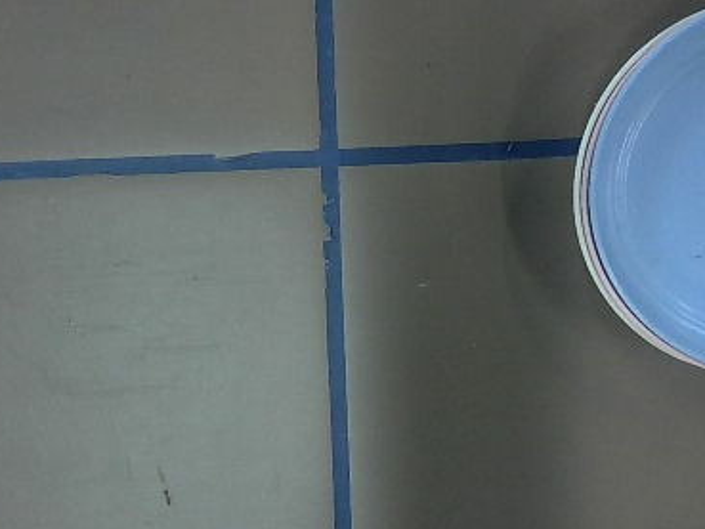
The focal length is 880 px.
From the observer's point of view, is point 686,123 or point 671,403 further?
point 671,403

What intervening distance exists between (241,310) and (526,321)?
6.48 inches

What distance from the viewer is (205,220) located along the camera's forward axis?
504 mm

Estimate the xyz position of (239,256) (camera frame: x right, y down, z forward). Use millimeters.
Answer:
(-65, -4, 507)

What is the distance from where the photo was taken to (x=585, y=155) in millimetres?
476

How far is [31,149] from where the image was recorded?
499 mm

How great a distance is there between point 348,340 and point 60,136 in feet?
0.659

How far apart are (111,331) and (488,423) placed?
0.741ft

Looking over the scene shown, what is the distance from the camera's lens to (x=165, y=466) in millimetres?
524

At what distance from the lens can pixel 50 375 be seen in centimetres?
51.6

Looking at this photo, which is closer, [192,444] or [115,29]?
[115,29]

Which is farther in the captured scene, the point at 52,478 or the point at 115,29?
the point at 52,478

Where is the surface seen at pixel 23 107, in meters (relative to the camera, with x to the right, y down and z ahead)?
(-0.185, -0.088, 0.495)

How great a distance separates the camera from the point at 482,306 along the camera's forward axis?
511 millimetres

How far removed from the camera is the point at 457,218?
504 mm

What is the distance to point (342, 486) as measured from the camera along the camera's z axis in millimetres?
525

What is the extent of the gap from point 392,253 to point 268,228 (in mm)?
72

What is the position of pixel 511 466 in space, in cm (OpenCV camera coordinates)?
(9.4, 12.0, 52.3)

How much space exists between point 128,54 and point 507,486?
13.04 inches

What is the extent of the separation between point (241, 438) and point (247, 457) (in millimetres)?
12

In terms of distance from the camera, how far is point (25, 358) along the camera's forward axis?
51.5 cm
